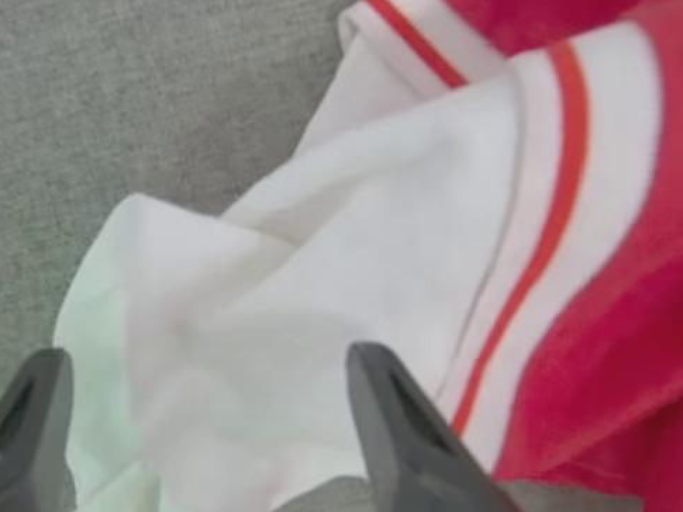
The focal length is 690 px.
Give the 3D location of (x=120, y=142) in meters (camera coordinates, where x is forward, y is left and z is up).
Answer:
(0.141, 0.047, 0.024)

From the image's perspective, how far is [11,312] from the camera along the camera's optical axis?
5.46 inches

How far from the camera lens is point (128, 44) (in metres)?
0.142

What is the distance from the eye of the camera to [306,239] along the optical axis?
0.120 metres

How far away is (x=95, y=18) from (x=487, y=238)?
0.301 feet

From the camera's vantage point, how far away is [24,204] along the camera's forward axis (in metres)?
0.139

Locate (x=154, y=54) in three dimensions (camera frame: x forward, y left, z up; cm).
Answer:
(14.2, 3.9, 4.3)

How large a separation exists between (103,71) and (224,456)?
83 mm

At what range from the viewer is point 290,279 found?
0.115 metres

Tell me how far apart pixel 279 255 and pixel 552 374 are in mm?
55

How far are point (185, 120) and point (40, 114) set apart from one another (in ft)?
0.102

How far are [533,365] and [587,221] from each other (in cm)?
2.8

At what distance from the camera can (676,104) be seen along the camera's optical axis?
0.390ft

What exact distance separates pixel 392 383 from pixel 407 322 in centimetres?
2.9

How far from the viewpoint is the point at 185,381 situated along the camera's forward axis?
0.387ft

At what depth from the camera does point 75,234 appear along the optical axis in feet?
0.460

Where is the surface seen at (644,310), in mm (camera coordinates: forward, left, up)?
(133, -53, -10)

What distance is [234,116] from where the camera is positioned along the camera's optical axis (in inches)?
5.69
